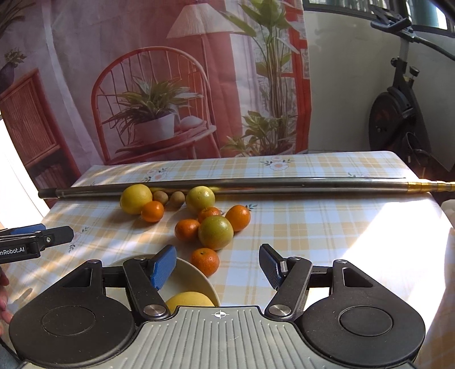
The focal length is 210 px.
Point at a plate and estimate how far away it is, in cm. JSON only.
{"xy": [185, 277], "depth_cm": 24.4}
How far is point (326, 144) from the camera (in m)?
1.283
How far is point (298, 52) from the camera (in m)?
0.699
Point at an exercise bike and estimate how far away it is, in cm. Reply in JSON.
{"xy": [392, 119], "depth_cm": 74.9}
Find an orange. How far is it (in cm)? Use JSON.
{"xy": [204, 259], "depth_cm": 24.6}
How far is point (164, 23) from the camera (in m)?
0.482
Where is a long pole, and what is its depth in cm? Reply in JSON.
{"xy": [286, 185], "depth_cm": 33.7}
